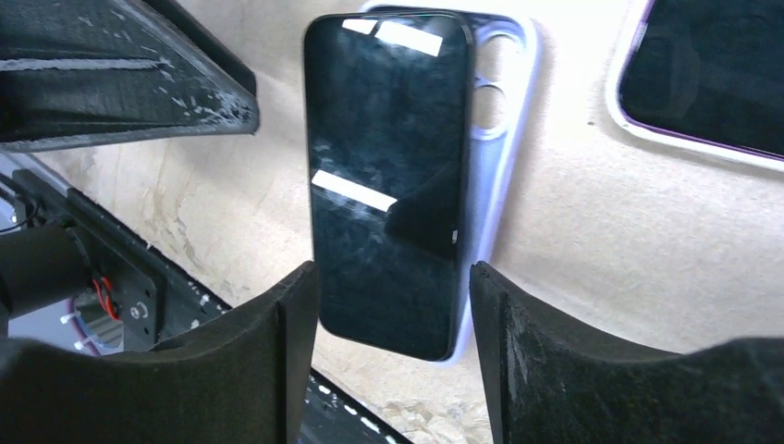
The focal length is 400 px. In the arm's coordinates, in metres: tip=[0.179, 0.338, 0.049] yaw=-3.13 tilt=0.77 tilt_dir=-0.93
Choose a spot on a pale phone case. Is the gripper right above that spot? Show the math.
Pale phone case: pixel (516, 117)
Spot straight below the gripper: (424, 249)
Error right in the image ≈ 0.031 m
Error up in the image ≈ 0.055 m
Image right, in the arm's axes = (cos(yaw), sin(yaw)) = (cos(-3.13), sin(-3.13)) = (-1.000, -0.012)
Image up, in the arm's axes = (-sin(yaw), cos(yaw)) = (0.012, -1.000)
Move = error right * image right + error up * image up = 0.031 * (-1.000, -0.012) + 0.055 * (0.012, -1.000) = (-0.030, -0.055) m
New position = tip + move = (0.179, 0.338) + (-0.030, -0.055) = (0.149, 0.283) m
Distance to move = sqrt((-0.030)^2 + (-0.055)^2) = 0.063 m
Lined up (within 0.02 m)? 0.063 >= 0.02, so no
